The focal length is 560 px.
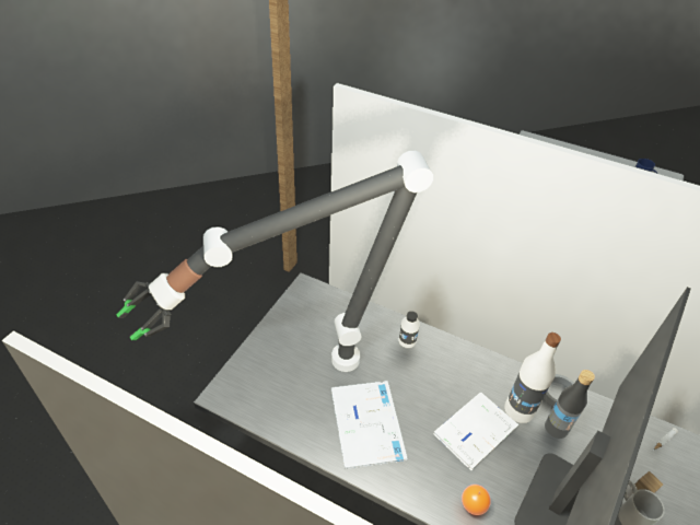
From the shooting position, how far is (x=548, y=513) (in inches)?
49.13

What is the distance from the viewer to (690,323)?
1479 mm

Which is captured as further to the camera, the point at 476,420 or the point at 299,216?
the point at 476,420

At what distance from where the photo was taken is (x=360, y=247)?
1.89 metres

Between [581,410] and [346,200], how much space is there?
2.437 ft

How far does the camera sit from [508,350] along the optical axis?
1866 millimetres

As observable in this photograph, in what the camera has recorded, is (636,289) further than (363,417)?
Yes

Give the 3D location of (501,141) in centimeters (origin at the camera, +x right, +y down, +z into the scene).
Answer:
(38.1, -30.4, 140.8)

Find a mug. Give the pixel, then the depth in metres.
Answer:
(643,504), 1.257 metres

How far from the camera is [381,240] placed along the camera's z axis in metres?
1.22

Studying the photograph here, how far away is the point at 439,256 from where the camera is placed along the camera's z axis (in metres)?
1.75

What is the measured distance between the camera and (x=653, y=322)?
1531 mm

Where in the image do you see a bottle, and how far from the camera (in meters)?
(409, 329), 1.518 meters

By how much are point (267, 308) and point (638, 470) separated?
5.594 ft

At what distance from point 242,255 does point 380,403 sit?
163.0 centimetres

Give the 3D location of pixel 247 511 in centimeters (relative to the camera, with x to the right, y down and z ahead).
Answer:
(-14.4, 35.1, 79.0)

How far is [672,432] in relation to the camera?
140.1 centimetres

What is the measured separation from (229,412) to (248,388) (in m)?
0.08

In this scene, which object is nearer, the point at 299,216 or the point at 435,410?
the point at 299,216

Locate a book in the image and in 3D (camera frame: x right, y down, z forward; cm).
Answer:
[476,430], at (31.3, 41.6, 138.4)
